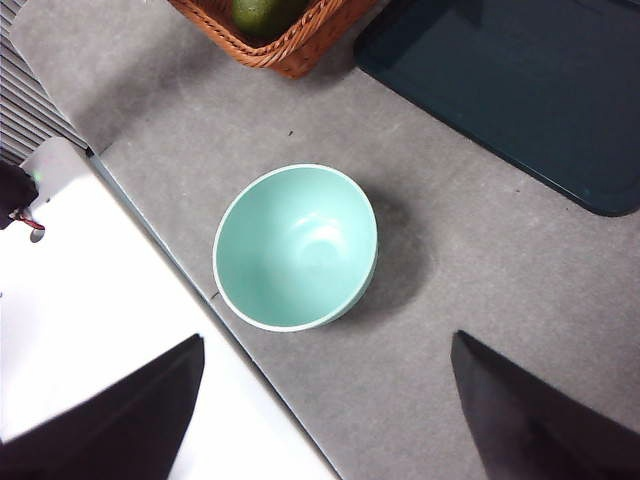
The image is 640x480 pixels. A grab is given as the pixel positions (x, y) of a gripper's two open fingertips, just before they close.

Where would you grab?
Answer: [[243, 330], [300, 261]]

